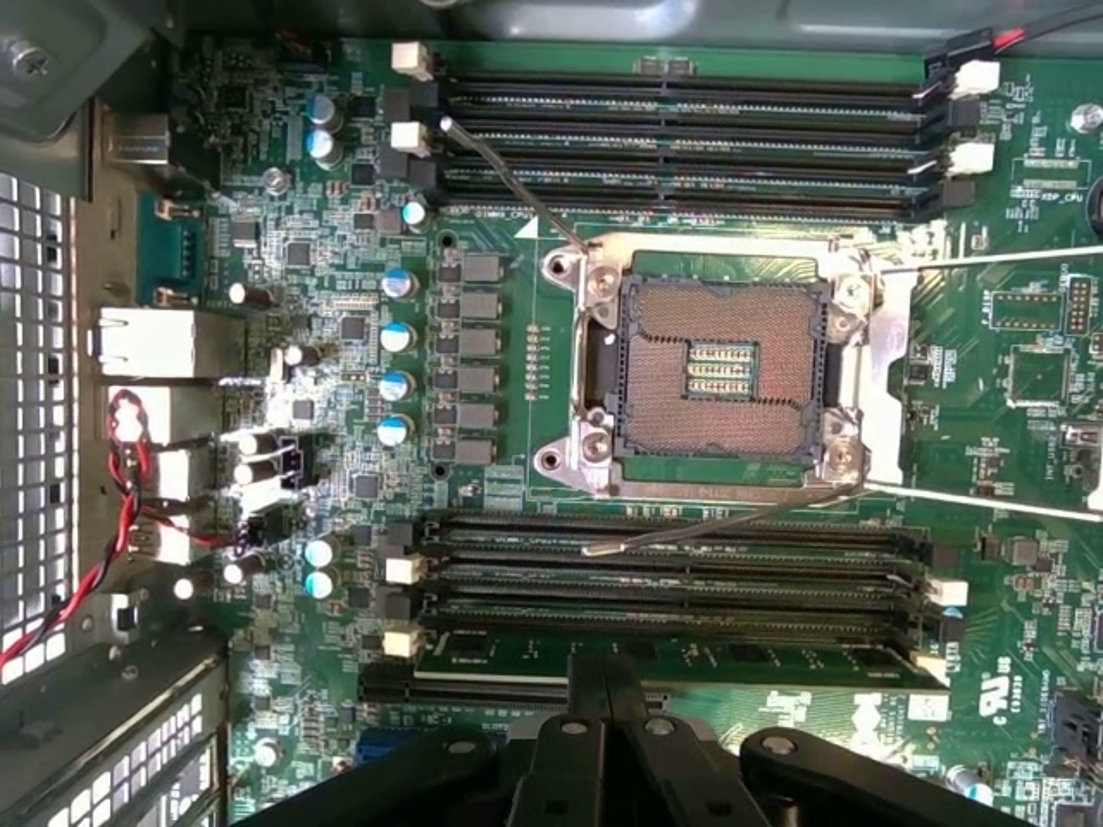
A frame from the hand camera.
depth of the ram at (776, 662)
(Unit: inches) about 7.2 inches
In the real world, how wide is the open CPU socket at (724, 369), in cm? about 8.6 centimetres
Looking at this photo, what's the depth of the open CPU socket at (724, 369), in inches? about 7.6 inches
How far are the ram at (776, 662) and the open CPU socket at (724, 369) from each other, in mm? about 82 millimetres
